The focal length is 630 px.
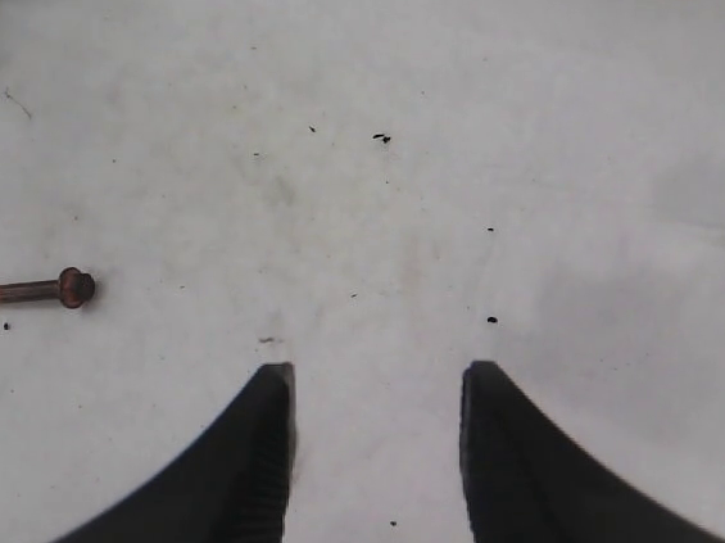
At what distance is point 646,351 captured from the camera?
286 millimetres

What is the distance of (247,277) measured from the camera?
0.314 metres

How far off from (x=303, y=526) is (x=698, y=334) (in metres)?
0.197

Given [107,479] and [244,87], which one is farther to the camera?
[244,87]

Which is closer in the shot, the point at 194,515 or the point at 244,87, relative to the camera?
the point at 194,515

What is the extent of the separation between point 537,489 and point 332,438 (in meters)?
0.224

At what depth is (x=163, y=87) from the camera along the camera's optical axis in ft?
1.129

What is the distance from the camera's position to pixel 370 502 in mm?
285

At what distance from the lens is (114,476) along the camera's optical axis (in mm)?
300

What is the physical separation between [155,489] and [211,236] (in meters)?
0.253

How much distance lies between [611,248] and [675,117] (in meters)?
0.076

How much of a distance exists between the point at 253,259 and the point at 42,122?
146 millimetres

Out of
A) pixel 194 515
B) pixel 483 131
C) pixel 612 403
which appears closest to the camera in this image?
pixel 194 515

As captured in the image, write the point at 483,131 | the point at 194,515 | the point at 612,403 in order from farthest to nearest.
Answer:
1. the point at 483,131
2. the point at 612,403
3. the point at 194,515

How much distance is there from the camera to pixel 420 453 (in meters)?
0.287

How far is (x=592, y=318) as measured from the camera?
0.956 feet

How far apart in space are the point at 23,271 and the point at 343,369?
17.4 centimetres

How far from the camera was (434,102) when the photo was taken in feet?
1.065

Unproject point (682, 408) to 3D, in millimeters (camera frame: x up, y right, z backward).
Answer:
(-60, 141, -279)

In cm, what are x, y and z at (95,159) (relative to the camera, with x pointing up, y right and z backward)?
(6.0, -14.3, -33.9)

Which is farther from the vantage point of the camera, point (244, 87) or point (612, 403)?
point (244, 87)

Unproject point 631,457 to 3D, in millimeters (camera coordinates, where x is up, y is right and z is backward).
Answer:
(-81, 117, -277)

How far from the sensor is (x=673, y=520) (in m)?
0.071
